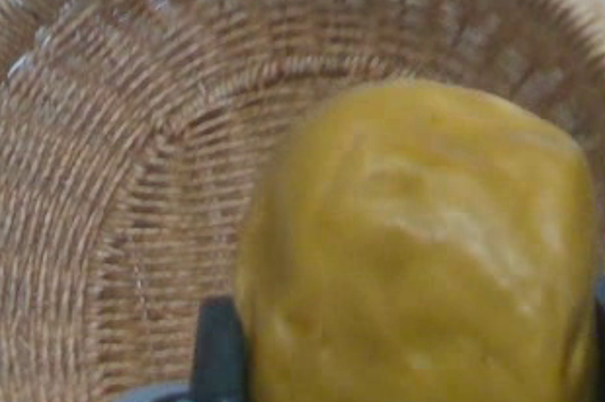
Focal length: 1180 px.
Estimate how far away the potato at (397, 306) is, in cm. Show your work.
Physical size ~ 4.9 cm
Edge pixels: (237, 306), (594, 306)
Size in pixels = 594 - 237 = 357 px
Distance from the camera = focal length * physical size / size in pixels = 1180 * 4.9 / 357 = 16.2 cm
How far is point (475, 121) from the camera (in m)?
0.169
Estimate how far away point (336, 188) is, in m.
0.161
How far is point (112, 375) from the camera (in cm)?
41.4
